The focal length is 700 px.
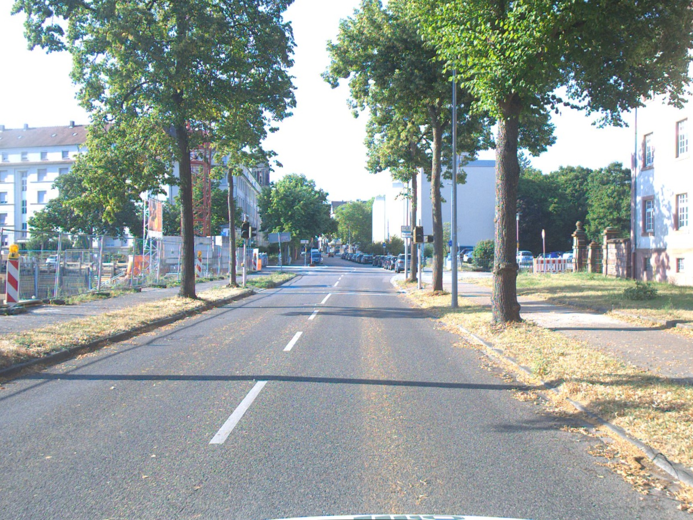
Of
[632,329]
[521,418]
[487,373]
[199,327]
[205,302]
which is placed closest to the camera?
[521,418]

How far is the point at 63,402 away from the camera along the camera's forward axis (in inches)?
304

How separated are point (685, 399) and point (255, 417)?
14.4 ft

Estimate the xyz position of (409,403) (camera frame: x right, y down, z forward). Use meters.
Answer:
(0.67, 1.45, 7.42)

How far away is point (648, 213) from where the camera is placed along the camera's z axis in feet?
120

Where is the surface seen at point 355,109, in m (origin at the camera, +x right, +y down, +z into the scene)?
(0.50, -7.94, 38.71)

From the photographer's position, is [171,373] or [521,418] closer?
[521,418]

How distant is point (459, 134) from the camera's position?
76.1 ft

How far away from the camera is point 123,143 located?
23.0 metres

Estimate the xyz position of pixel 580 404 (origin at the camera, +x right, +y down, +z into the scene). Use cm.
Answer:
(248, 145, 734)

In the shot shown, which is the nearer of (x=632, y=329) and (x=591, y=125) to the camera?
(x=632, y=329)

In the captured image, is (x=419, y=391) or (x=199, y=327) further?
(x=199, y=327)

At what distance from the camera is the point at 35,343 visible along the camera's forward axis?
454 inches

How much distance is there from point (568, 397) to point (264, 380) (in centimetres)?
365

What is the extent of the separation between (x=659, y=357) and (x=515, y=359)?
2075 millimetres

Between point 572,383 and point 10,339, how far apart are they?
9.33 m

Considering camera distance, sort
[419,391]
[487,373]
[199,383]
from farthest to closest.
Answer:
[487,373], [199,383], [419,391]

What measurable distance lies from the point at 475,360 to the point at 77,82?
16.5m

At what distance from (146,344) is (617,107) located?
12331mm

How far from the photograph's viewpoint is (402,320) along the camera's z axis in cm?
1781

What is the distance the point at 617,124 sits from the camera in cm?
1644

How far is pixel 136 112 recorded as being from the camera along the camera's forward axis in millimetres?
21993

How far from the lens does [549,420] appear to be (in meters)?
6.70
